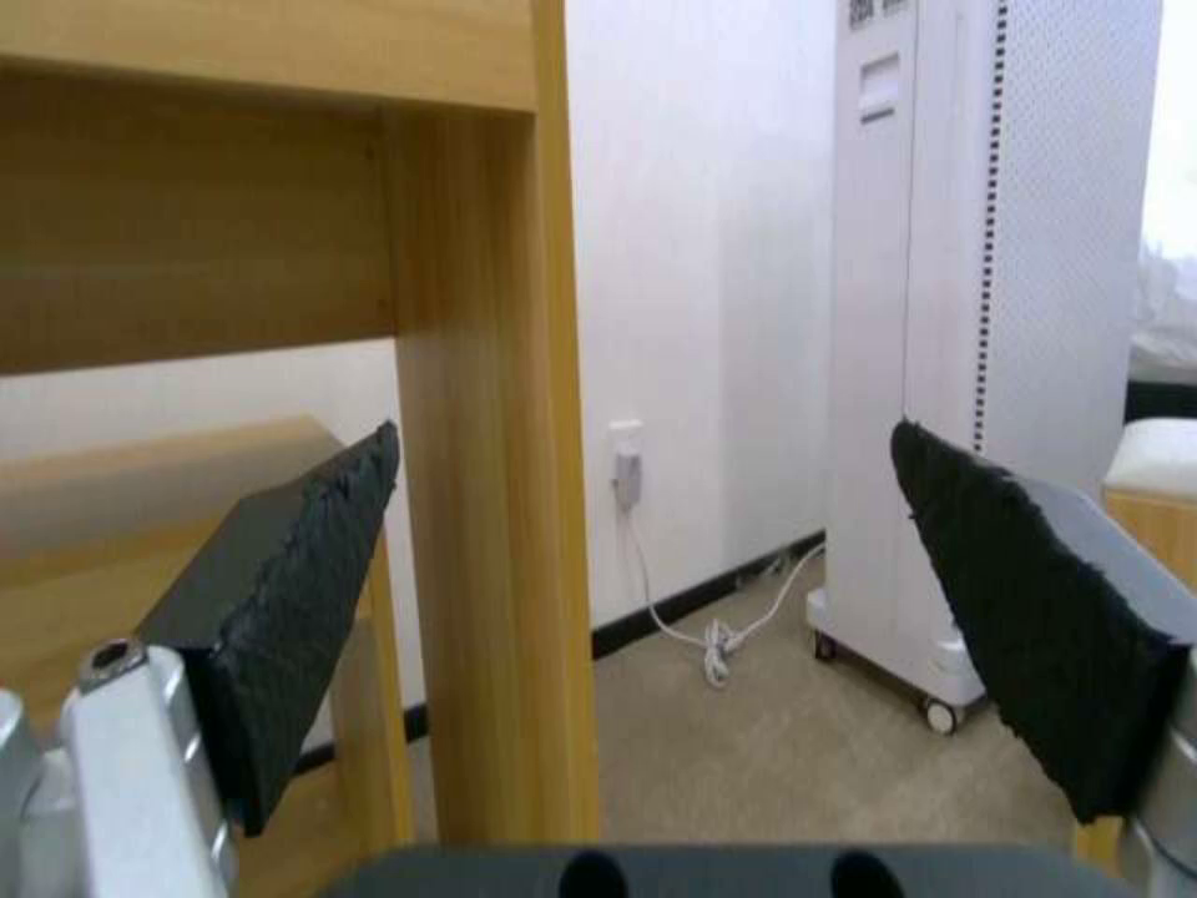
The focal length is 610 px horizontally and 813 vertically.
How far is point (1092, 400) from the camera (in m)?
1.14
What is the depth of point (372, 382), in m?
1.04
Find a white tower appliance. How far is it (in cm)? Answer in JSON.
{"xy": [998, 313], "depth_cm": 94.0}
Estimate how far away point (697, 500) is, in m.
1.51
